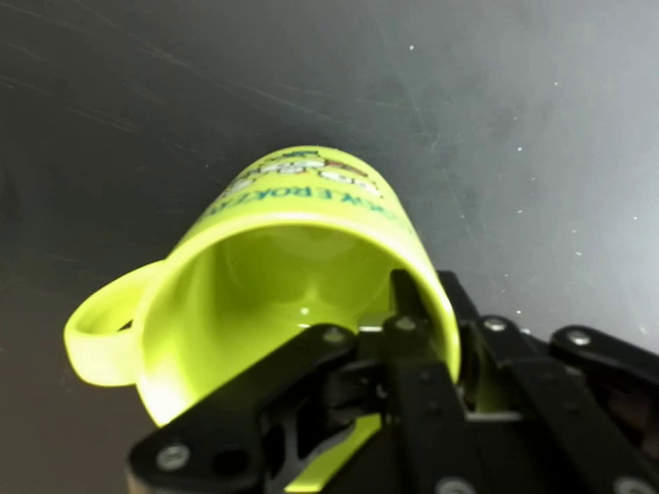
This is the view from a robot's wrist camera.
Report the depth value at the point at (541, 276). 241 millimeters.
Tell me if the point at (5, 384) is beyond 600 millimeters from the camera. No.
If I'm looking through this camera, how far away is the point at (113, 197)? 230 millimeters.
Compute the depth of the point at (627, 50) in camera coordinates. 205 millimeters.
